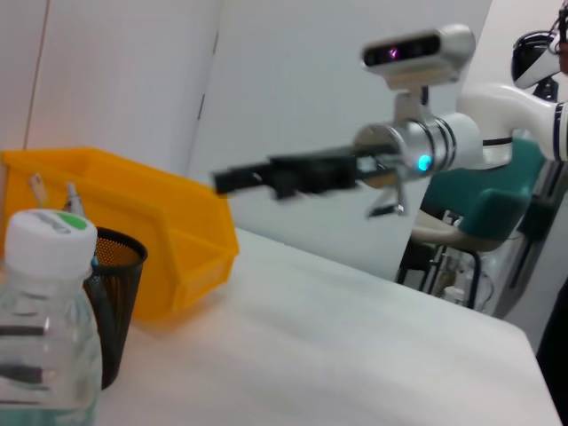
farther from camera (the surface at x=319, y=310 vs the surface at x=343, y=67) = The surface at x=343, y=67
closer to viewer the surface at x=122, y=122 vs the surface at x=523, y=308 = The surface at x=122, y=122
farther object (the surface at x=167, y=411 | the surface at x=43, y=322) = The surface at x=167, y=411
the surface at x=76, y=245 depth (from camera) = 20.6 cm
